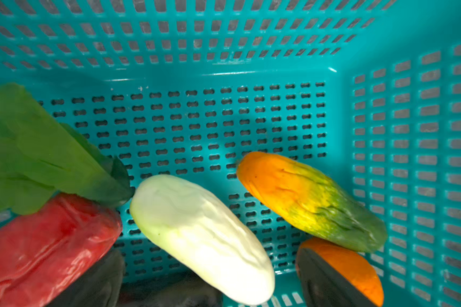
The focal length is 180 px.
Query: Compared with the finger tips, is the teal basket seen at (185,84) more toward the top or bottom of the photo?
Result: Top
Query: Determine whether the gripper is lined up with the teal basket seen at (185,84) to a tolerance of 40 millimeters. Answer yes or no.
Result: No
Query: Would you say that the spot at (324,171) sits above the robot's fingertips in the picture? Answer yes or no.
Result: Yes
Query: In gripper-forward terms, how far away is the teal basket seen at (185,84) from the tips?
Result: 103 millimeters
